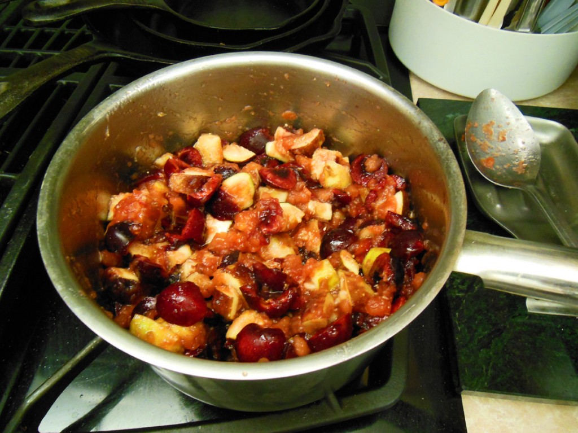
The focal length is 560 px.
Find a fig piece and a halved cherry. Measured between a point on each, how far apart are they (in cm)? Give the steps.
Fig piece: at (232, 196), depth ≈ 31.2 cm
Halved cherry: at (271, 302), depth ≈ 26.9 cm
Offset across the image ≈ 5.7 cm
Depth offset = 31.2 - 26.9 = 4.3 cm
Straight-line distance = sqrt(offset across the image^2 + depth offset^2) = sqrt(5.7^2 + 4.3^2) = 7.1 cm
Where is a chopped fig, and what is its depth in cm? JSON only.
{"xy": [155, 333], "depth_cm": 25.5}
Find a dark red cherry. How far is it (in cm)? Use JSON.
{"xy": [182, 304], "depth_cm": 25.6}
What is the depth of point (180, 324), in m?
0.26
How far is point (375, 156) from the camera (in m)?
0.33
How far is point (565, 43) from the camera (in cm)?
37.2
